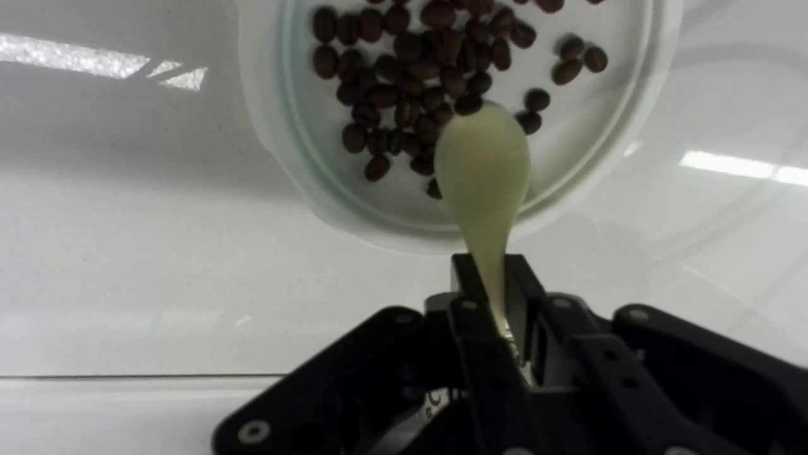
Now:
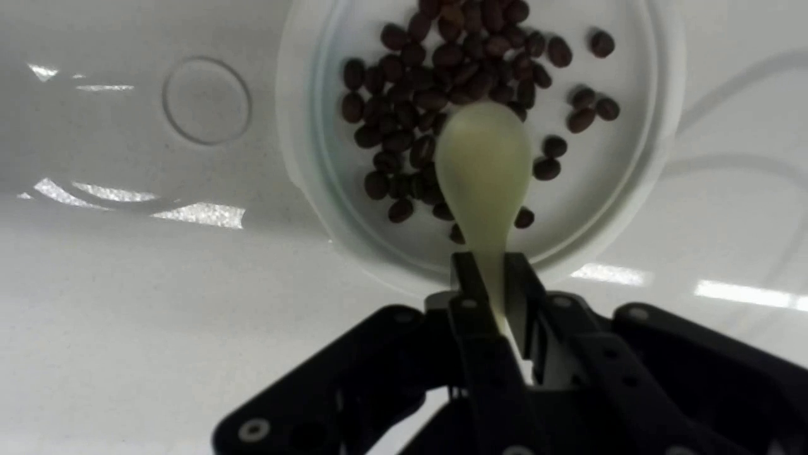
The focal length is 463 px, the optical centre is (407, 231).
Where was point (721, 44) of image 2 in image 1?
out of view
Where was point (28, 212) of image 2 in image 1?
out of view
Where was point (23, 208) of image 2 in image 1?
out of view
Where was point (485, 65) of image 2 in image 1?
moved
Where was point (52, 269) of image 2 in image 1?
out of view
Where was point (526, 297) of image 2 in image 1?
on the gripper
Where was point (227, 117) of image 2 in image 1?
out of view
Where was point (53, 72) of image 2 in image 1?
out of view
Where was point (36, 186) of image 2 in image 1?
out of view
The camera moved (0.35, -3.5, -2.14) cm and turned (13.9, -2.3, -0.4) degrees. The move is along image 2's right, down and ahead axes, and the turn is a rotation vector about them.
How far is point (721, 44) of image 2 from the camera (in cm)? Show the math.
Same point in image 1: out of view, so can't triangulate
Depth by eye ≈ 18.4 cm
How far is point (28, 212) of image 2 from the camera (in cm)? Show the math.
Same point in image 1: out of view, so can't triangulate
Depth by eye ≈ 15.6 cm
